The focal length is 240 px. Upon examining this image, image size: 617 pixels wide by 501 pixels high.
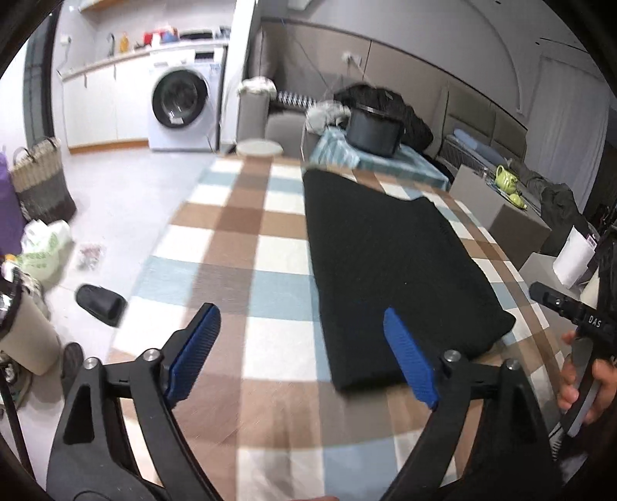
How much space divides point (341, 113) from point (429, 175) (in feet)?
2.51

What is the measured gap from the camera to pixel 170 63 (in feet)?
4.90

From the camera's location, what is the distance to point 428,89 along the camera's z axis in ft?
7.18

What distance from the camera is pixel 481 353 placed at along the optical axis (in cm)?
22.3

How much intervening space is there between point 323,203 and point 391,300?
0.21 m

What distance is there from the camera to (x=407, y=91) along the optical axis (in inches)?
88.66

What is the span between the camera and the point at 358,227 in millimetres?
387

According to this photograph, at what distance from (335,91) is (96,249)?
8.782ft

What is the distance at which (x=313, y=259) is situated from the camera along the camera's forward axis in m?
0.32

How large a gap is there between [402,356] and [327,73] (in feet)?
9.43

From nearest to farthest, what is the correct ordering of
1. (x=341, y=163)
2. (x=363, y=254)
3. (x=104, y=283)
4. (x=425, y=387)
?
(x=425, y=387) < (x=363, y=254) < (x=104, y=283) < (x=341, y=163)

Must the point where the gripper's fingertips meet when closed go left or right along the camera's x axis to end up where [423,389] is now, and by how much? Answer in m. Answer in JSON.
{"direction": "right", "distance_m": 0.044}

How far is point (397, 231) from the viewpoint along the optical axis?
396 millimetres

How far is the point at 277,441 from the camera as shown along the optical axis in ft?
0.51

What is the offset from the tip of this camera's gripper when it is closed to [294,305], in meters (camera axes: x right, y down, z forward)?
(-0.008, 0.040, 0.148)

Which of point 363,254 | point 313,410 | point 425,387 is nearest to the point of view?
point 425,387

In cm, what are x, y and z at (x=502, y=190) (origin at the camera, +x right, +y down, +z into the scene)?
(101.7, -26.7, 86.0)

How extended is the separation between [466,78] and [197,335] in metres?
3.65

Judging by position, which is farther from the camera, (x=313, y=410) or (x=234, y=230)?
(x=234, y=230)

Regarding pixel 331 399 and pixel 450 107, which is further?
pixel 450 107

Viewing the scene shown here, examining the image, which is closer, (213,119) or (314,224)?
(314,224)

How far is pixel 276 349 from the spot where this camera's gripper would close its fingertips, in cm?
12.7

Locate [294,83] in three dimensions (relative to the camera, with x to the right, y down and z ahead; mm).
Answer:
(-78, -1779, 2227)

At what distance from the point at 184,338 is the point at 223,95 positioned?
2.15 meters

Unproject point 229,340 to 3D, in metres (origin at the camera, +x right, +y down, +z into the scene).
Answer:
(-0.075, 0.102, 0.227)

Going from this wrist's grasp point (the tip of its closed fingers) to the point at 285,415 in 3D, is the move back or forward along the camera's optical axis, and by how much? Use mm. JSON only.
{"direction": "forward", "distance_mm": 46}

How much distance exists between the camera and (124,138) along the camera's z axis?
187.1 centimetres
